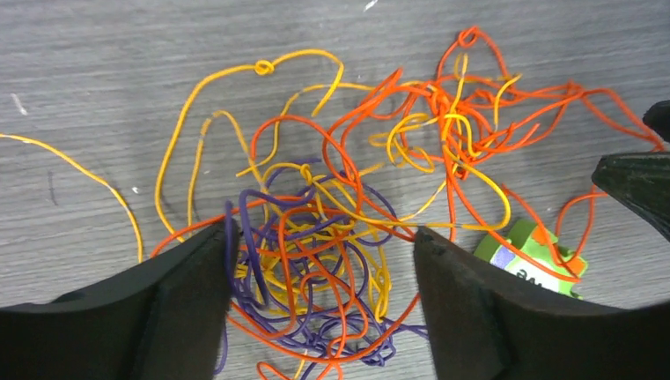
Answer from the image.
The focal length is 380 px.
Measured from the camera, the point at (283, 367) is 20.1 centimetres away.
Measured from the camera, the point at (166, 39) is 18.5 centimetres away.
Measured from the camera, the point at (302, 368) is 20.2 centimetres away.
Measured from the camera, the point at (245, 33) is 18.8 centimetres away.
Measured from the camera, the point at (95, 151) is 18.5 centimetres away.
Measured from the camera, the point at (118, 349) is 6.6 centimetres away.
